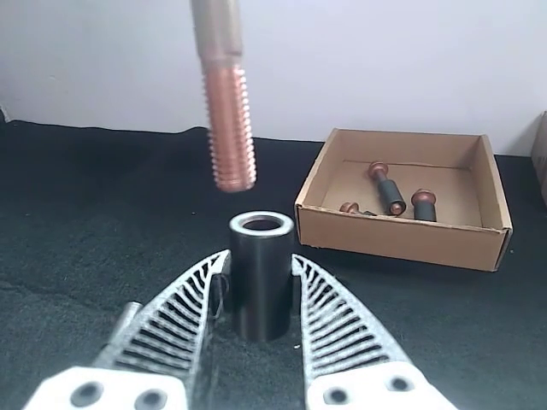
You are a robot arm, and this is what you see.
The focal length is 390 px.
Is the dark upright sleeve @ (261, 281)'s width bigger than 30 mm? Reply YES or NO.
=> NO
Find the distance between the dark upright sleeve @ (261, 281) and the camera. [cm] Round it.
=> About 12 cm
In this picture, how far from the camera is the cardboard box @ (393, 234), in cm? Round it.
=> About 29 cm
